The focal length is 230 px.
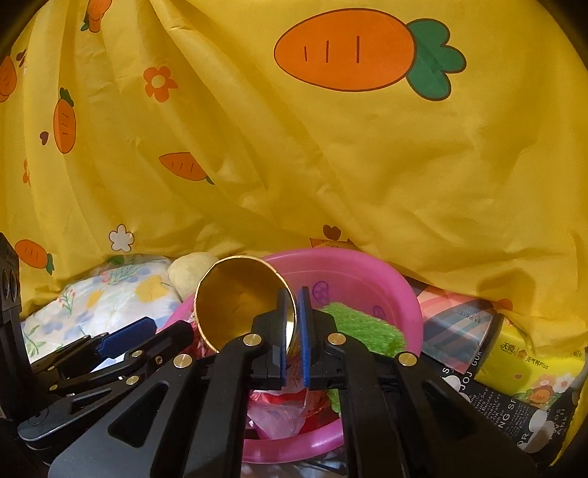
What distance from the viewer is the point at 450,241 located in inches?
7.22

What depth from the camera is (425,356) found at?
0.238m

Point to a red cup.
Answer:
[235,301]

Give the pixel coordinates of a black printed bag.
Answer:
(492, 404)

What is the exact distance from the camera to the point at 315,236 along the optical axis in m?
0.429

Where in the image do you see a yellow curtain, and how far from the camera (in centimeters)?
(330, 165), 26.1 centimeters

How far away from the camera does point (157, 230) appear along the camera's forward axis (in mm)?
482

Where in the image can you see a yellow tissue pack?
(529, 363)

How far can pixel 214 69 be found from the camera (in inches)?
8.94

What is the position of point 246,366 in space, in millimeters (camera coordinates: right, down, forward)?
(-15, 42, 66)

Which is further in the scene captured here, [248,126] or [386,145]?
[248,126]

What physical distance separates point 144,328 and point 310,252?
0.667 feet

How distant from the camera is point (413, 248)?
22.8cm

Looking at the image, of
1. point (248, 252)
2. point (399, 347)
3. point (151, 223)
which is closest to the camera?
point (399, 347)

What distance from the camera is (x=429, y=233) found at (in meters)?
0.199

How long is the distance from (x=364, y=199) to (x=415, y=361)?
8.47 inches

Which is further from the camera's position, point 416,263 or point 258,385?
point 416,263

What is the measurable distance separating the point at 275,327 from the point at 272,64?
244 millimetres

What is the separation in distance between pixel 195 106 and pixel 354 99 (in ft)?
1.144

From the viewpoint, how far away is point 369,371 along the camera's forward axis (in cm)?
6.1

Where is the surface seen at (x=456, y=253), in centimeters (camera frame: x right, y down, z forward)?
(16.6, 1.2, 18.7)
